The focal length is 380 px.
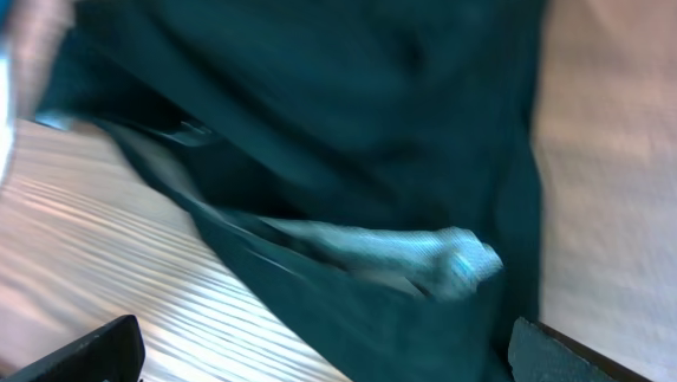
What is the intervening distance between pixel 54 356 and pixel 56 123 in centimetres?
38.4

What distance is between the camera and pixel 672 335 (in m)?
0.22

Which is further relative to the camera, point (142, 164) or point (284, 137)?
point (142, 164)

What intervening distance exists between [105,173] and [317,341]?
24.6cm

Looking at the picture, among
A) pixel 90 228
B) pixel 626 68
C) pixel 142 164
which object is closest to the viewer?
pixel 626 68

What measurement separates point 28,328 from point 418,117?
0.45m

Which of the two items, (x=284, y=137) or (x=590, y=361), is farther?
(x=284, y=137)

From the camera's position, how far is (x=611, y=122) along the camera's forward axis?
0.735ft

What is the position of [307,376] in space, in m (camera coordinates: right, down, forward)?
(-0.024, 0.145, 0.297)

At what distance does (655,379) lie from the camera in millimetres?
225

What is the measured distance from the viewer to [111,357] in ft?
0.26

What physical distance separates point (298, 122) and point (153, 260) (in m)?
0.19

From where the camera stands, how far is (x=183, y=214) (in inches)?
12.78

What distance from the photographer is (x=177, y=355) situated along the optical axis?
336 millimetres

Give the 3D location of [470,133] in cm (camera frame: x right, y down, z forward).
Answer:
(8.4, -3.7, 24.5)

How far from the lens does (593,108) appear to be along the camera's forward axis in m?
0.23

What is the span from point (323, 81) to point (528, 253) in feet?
0.57

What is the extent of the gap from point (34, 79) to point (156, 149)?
0.597 feet

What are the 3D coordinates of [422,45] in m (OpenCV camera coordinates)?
(0.054, -0.093, 0.247)

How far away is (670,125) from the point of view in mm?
215

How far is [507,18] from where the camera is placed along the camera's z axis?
0.766 feet

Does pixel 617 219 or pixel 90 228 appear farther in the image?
pixel 90 228

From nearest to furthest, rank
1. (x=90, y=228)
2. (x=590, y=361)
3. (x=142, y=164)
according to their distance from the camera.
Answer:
(x=590, y=361) → (x=142, y=164) → (x=90, y=228)
